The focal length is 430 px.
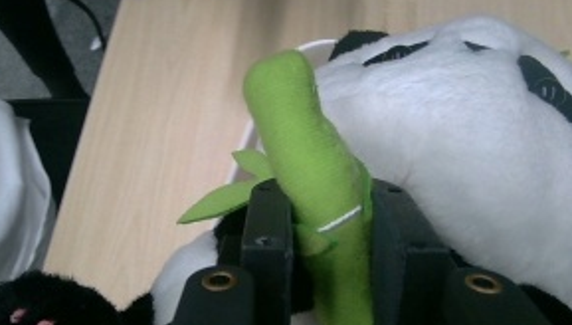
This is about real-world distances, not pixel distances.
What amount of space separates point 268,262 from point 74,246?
0.329 m

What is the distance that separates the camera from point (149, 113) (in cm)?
39.0

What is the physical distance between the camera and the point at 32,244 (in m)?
0.435

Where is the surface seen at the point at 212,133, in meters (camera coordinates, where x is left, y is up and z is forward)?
(0.064, 0.025, 0.378)

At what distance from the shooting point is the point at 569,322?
67mm

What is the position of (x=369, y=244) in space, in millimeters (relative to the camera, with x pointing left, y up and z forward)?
(-19, -19, 96)

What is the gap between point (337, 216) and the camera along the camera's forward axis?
0.308 feet

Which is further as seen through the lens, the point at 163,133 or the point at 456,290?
the point at 163,133

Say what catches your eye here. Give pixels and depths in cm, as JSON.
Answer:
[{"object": "bamboo stick", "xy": [319, 189], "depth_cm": 9.3}]

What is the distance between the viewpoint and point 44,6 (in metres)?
0.522

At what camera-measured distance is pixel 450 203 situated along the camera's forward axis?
10.7 centimetres

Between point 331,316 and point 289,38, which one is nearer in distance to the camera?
point 331,316

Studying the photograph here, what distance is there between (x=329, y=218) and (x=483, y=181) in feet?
0.130

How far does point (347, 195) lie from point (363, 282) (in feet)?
0.065

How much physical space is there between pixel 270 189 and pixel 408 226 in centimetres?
3.7

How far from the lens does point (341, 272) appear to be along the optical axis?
94 millimetres

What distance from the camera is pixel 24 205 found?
0.436 meters

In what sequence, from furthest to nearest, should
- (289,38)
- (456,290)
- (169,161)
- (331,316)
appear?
(289,38)
(169,161)
(331,316)
(456,290)
